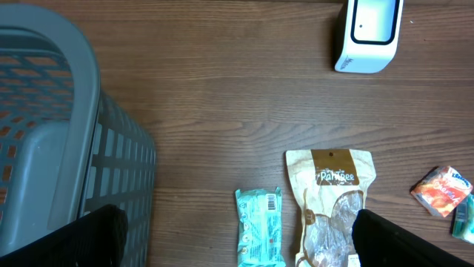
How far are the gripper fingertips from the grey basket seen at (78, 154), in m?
0.096 meters
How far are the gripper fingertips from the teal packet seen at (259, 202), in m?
0.312 meters
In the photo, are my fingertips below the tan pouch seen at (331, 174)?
yes
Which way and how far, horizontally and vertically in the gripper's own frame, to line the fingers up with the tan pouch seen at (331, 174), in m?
right: 0.152 meters, down: 0.158 meters
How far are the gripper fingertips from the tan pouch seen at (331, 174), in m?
0.334 meters
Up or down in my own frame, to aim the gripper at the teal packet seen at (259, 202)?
down
